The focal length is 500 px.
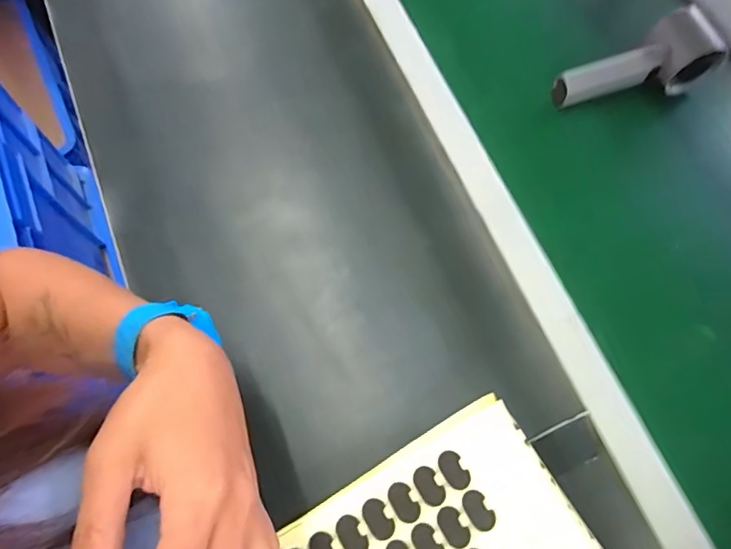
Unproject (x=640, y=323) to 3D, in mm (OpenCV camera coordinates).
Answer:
(301, 53, 542)

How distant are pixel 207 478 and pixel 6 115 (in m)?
0.688

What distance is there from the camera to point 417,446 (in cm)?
38.1

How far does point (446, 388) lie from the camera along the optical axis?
408mm

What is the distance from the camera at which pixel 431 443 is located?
14.99 inches

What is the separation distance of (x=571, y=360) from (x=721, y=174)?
11.43 inches

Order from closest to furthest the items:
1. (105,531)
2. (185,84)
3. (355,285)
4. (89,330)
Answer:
(105,531)
(89,330)
(355,285)
(185,84)

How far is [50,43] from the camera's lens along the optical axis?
921 mm

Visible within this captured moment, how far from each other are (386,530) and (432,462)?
5.8 centimetres

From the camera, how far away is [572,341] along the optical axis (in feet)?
1.393

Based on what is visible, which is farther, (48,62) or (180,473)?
(48,62)

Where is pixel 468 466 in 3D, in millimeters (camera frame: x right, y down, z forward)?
(78, 144, 375)

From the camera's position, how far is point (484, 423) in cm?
38.1

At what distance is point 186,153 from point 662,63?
1.496 ft

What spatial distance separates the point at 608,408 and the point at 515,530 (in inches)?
4.75

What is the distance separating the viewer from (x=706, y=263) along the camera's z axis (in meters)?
0.518

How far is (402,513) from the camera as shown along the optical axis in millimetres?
367

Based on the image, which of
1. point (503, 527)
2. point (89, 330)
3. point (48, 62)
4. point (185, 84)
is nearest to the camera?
point (89, 330)

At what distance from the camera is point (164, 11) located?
1.632 feet

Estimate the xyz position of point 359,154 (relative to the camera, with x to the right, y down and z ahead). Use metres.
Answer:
(-0.006, -0.113, 0.474)

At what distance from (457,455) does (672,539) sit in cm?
15.5
